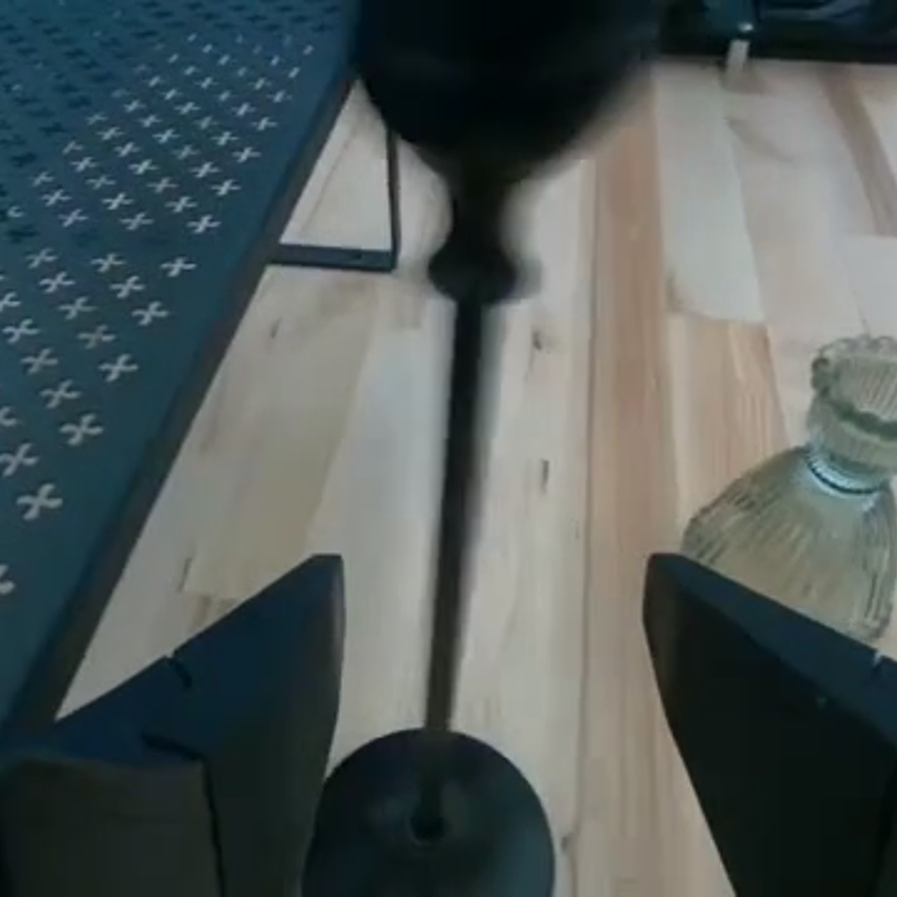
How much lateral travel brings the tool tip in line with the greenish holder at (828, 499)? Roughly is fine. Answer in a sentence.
The lateral move that lines the hand up with the greenish holder at (828, 499) is 111 millimeters to the right.
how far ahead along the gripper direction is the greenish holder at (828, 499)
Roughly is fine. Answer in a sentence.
Moving straight along its axis, the tool tip reaches the level of the greenish holder at (828, 499) after 127 millimeters.
